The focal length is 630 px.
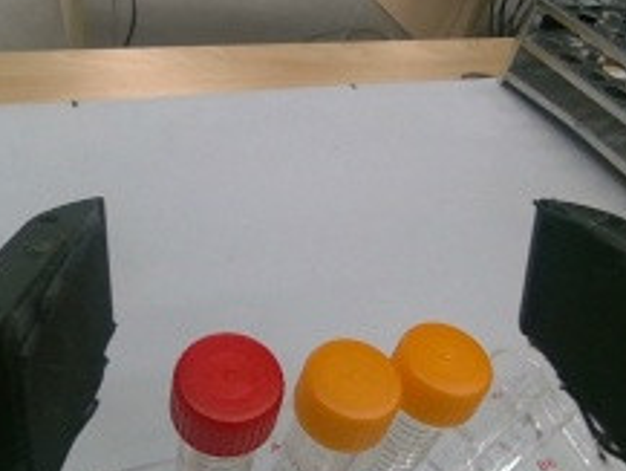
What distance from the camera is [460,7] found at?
1.923 meters

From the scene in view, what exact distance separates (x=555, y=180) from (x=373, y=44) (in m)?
0.220

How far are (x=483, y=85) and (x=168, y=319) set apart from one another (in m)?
0.343

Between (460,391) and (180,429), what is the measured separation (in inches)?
2.31

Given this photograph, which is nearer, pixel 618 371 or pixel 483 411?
pixel 618 371

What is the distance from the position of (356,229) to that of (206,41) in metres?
1.712

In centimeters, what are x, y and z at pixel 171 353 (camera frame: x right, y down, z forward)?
(-6.1, 5.1, 26.5)

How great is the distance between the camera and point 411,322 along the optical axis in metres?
0.309

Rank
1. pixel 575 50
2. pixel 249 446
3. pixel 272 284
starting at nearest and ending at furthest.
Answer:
1. pixel 249 446
2. pixel 272 284
3. pixel 575 50

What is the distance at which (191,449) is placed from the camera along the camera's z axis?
0.115m

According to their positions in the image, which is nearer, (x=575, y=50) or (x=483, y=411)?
(x=483, y=411)

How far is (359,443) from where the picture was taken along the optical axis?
12.6 centimetres

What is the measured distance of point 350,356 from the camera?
5.16 inches

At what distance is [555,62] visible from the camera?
1.527ft

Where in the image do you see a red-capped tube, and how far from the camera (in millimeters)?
[229, 385], 113 millimeters

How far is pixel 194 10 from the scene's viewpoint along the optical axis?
2.056 meters

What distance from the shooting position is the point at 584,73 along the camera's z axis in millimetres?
455

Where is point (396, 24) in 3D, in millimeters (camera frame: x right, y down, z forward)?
(299, -767, 2313)
